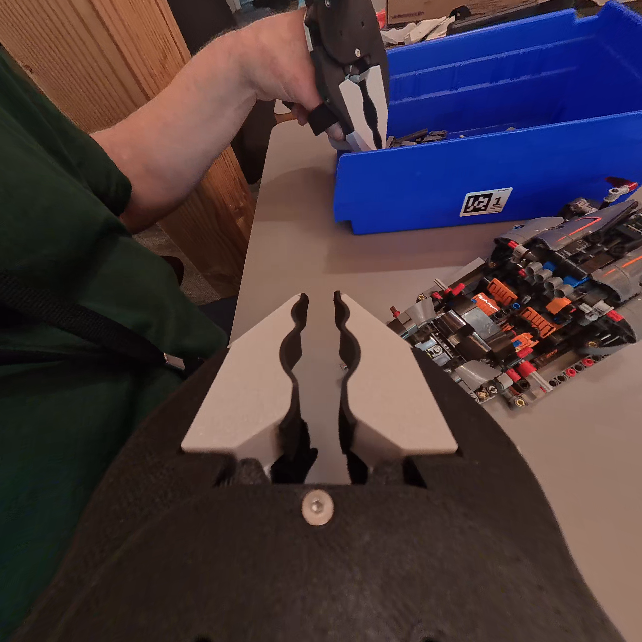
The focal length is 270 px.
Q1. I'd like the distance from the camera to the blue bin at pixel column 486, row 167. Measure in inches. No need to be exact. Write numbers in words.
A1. Nine inches.

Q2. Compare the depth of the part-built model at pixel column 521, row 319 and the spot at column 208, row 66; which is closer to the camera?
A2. The part-built model at pixel column 521, row 319.

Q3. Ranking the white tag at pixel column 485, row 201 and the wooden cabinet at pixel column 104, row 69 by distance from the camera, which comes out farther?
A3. The wooden cabinet.

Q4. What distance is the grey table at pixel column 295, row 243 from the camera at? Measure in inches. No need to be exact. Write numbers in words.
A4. Thirteen inches.

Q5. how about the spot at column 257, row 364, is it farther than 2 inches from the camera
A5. Yep.

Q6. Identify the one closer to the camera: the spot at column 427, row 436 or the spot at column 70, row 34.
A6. The spot at column 427, row 436.

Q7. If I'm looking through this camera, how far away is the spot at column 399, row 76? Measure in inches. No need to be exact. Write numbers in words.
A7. Thirteen inches.

